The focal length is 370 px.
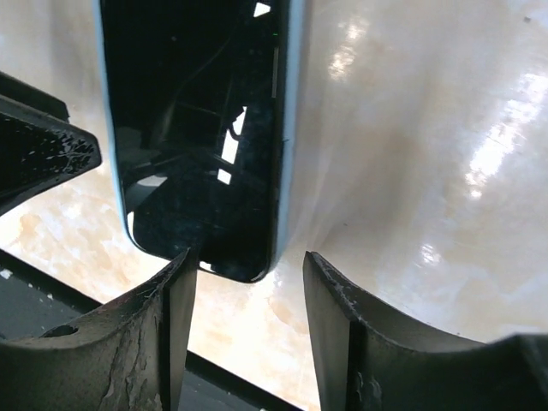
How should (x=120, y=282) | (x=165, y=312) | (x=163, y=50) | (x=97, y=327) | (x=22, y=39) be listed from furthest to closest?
1. (x=120, y=282)
2. (x=22, y=39)
3. (x=163, y=50)
4. (x=165, y=312)
5. (x=97, y=327)

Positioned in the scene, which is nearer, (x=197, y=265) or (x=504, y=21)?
(x=504, y=21)

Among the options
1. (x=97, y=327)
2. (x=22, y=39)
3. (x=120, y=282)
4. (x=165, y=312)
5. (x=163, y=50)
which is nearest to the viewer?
(x=97, y=327)

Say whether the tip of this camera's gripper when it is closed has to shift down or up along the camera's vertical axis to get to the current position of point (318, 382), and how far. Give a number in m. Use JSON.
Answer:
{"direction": "down", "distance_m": 0.033}

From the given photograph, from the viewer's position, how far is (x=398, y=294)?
152mm

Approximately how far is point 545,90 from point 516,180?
2.8cm

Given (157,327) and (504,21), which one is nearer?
(157,327)

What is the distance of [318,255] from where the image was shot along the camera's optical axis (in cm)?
13.6

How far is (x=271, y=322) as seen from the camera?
18.0 centimetres

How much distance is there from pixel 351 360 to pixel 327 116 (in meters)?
0.085

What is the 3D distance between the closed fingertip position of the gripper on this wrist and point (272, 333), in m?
0.055

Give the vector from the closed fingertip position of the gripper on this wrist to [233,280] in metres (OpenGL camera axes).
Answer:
(-0.010, -0.014, -0.029)

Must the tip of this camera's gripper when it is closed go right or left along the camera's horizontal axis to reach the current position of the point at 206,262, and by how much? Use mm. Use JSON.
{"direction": "left", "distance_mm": 19}

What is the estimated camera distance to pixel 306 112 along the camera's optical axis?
13.5 centimetres

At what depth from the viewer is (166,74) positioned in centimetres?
13.3

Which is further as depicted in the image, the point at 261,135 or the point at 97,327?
the point at 261,135

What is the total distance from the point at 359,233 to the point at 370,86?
0.055m

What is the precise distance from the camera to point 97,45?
0.149 m

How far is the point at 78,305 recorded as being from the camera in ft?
0.727

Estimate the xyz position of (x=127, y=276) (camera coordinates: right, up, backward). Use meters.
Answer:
(-0.081, -0.039, -0.199)

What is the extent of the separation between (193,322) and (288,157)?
4.33 inches

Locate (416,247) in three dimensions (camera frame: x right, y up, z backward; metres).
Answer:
(0.054, -0.016, -0.142)

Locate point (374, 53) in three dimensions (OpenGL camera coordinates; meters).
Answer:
(0.032, 0.049, -0.120)

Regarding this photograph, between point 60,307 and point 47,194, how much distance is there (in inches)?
3.08

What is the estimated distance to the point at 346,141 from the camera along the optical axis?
0.441 feet

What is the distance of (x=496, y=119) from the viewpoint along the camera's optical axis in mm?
117
